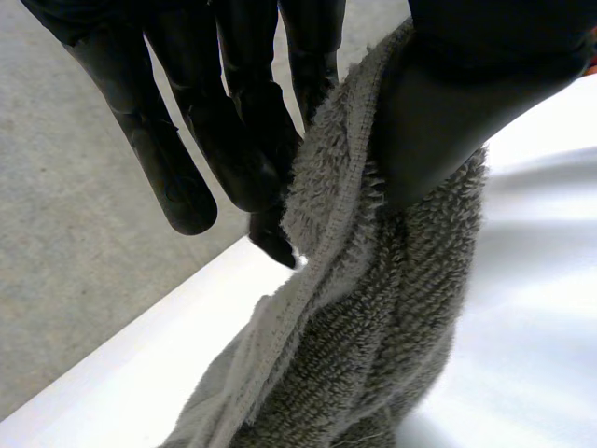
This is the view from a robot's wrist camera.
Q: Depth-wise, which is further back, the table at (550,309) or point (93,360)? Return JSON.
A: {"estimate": "point (93,360)"}
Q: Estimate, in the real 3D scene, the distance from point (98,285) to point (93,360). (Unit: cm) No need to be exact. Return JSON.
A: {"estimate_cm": 14}
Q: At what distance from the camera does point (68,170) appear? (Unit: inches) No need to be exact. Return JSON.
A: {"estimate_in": 26}
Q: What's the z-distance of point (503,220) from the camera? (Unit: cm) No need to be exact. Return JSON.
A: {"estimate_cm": 47}
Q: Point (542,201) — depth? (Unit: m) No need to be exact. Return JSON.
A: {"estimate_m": 0.48}
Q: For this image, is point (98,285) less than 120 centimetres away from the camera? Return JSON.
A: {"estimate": true}
